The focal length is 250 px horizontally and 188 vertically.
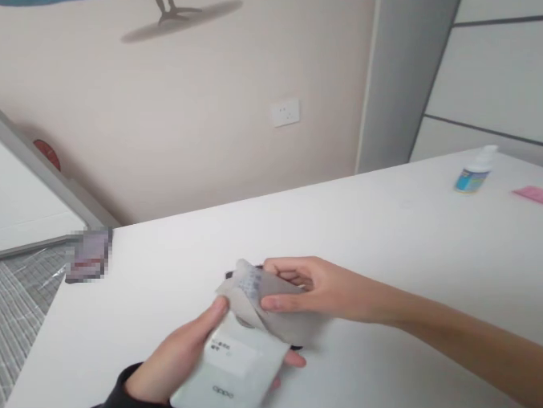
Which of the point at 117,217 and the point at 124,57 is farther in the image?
the point at 117,217

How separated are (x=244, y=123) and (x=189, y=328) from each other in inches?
30.12

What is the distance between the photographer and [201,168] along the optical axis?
2.854ft

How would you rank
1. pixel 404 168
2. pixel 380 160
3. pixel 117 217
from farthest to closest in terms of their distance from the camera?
pixel 380 160 > pixel 117 217 > pixel 404 168

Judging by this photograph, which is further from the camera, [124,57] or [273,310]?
[124,57]

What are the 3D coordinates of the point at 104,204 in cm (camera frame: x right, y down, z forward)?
(-60.3, 0.3, 80.8)

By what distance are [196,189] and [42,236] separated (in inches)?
22.90

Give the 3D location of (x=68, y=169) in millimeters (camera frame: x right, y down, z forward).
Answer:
(-668, -152, 704)

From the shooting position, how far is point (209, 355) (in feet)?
0.718

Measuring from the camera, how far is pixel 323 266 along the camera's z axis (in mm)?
276

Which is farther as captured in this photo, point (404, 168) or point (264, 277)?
point (404, 168)

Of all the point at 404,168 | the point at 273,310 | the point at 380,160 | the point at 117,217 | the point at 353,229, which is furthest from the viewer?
the point at 380,160

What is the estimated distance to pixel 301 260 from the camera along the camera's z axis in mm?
279

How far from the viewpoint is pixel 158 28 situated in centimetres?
54.0

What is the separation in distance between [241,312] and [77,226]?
78.0 cm

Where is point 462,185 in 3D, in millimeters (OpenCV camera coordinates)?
(296, -42, 516)

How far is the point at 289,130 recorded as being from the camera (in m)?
0.891

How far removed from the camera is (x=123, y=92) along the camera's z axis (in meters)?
0.599

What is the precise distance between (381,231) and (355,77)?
0.651 meters

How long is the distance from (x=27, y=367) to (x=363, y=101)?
113.1 cm

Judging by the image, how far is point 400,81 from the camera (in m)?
0.772

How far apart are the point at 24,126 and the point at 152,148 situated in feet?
1.218

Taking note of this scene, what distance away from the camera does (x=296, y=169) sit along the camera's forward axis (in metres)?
1.024
